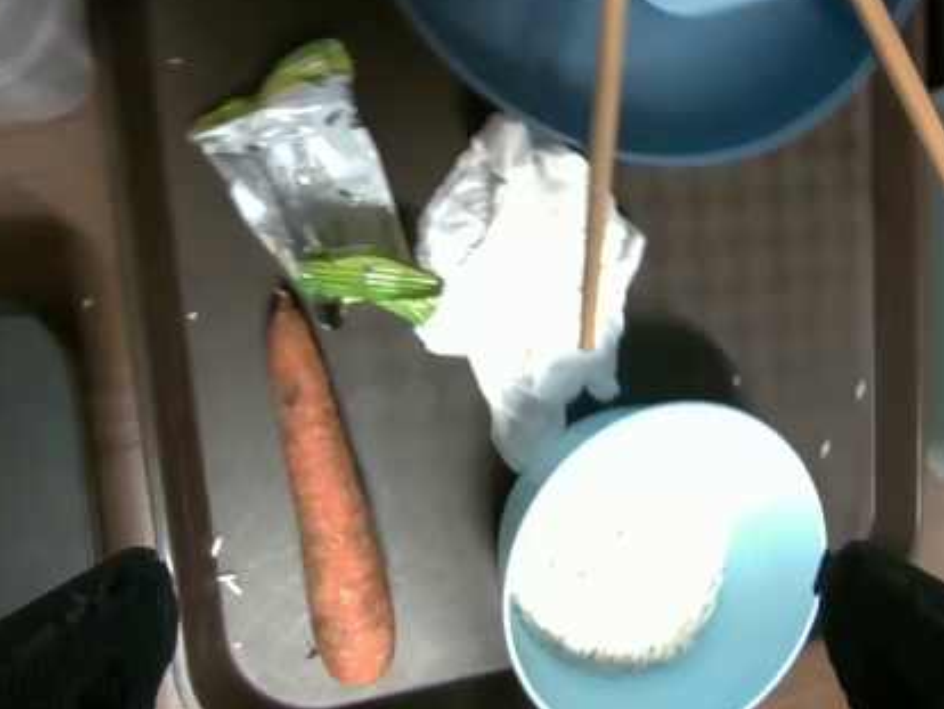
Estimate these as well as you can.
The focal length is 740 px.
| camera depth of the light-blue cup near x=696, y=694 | 26.8 cm |
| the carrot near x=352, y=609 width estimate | 2.2 cm |
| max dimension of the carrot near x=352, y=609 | 12.8 cm |
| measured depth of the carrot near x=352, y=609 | 23.9 cm |
